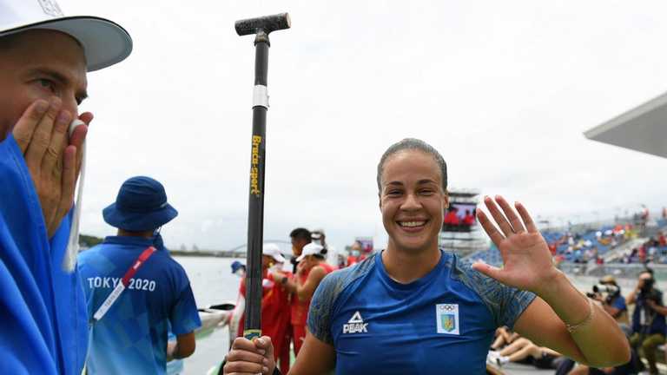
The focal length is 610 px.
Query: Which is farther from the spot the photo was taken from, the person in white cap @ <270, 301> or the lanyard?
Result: That would be the person in white cap.
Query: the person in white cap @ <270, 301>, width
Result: About 0.40 m across.
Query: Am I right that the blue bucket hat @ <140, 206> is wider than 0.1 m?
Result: yep
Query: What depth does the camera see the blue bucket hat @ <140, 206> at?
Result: Close to 2.85 m.
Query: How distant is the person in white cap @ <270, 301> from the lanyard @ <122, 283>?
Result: About 1.99 m.
